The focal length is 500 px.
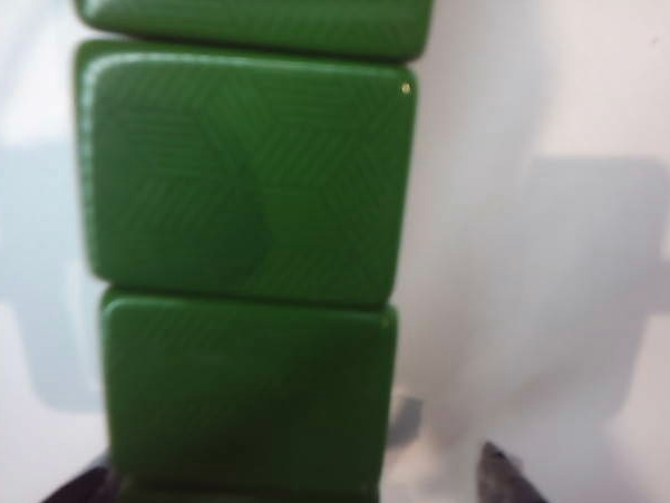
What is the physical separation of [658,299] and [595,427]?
1.44 inches

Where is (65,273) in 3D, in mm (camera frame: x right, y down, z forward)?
(-63, 5, 122)

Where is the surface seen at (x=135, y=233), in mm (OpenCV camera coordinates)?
(-27, -2, 69)

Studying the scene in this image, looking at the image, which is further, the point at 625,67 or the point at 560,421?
the point at 560,421

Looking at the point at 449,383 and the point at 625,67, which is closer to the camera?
the point at 625,67

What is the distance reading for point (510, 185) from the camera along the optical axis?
0.358ft

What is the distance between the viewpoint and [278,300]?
7.0 centimetres

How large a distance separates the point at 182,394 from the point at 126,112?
0.132ft

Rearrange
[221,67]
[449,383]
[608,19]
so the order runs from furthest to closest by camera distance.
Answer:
1. [449,383]
2. [608,19]
3. [221,67]

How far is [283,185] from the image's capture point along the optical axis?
0.066 metres

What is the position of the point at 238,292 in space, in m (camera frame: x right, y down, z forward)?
(-0.013, 0.006, 0.070)

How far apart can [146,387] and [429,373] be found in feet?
0.233

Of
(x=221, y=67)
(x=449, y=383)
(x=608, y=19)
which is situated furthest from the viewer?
(x=449, y=383)

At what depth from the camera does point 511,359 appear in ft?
0.400

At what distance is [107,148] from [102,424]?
9.5 centimetres

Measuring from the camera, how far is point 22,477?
0.142m

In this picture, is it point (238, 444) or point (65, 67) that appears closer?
point (238, 444)

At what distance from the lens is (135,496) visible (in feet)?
0.271

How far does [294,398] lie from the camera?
0.245 ft

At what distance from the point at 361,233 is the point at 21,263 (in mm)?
94

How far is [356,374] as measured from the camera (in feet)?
0.240

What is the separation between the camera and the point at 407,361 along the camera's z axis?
0.406 ft
